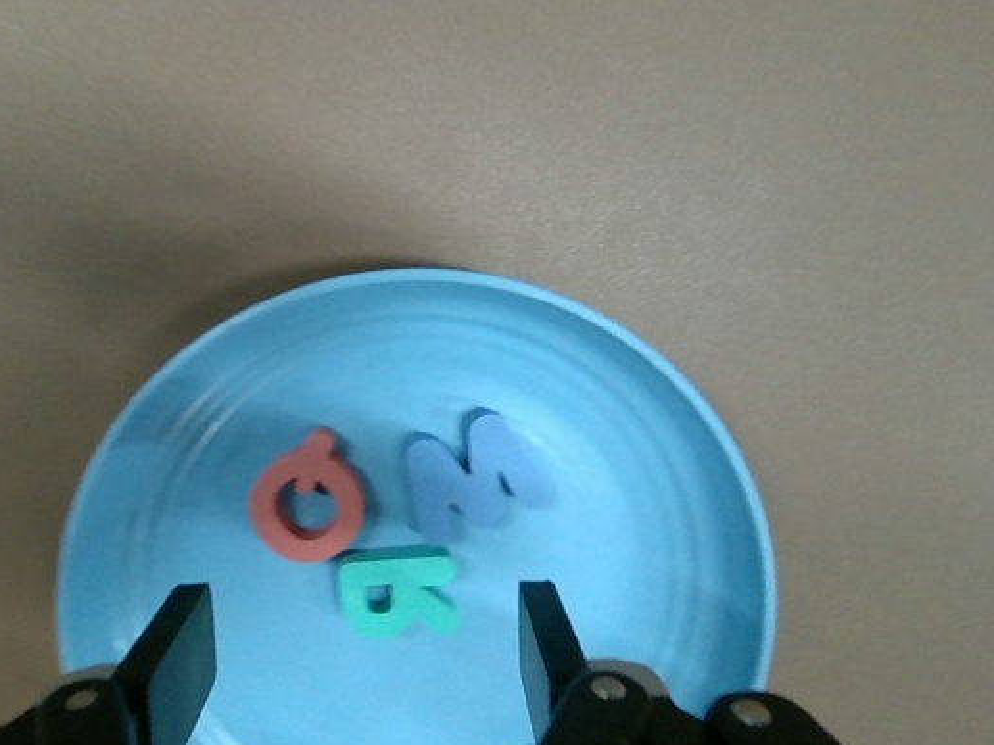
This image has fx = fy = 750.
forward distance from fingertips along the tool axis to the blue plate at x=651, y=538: 2 inches.
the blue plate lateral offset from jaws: Right 3 inches.
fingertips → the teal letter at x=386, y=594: 2 inches.
